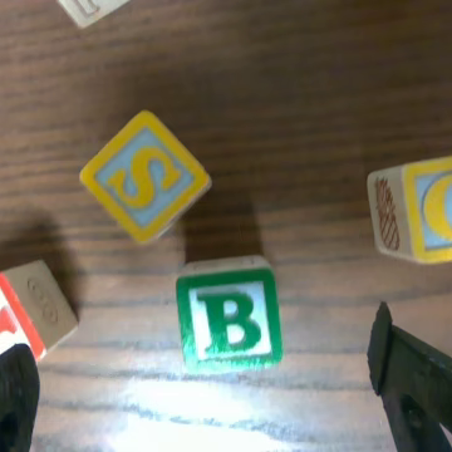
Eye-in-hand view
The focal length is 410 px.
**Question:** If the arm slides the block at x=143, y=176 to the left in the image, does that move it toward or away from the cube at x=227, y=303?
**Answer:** away from

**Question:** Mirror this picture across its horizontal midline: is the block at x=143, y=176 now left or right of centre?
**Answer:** left

